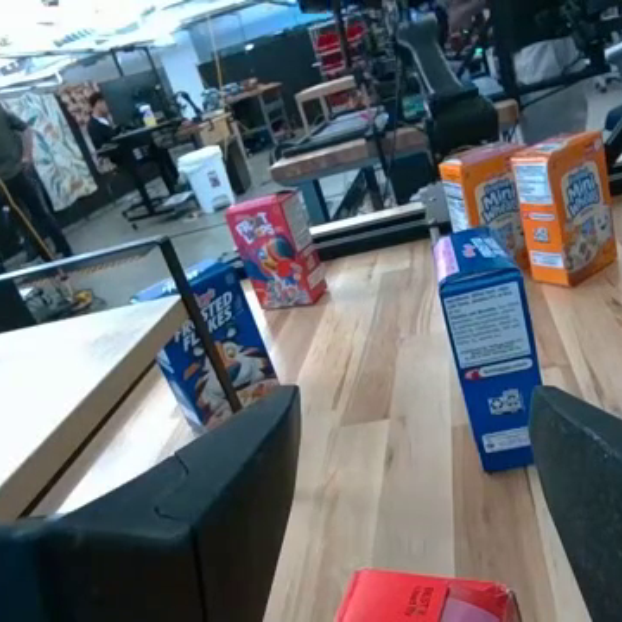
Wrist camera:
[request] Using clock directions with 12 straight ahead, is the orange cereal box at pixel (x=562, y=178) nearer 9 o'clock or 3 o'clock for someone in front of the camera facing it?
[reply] 9 o'clock
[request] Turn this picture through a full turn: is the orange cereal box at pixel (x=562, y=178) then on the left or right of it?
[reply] right
